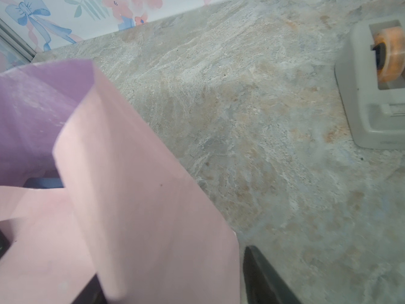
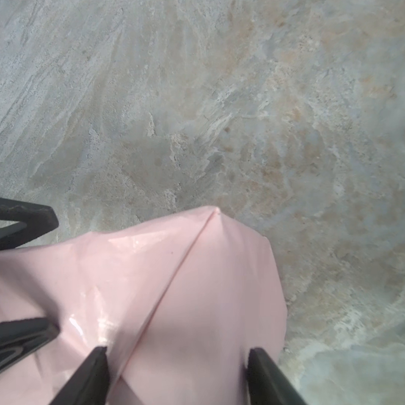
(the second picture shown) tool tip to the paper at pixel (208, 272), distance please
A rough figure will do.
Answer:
0.03m
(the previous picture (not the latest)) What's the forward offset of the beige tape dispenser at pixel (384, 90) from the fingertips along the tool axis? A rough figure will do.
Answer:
0.12m
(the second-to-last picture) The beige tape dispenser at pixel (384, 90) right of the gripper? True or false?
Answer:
true
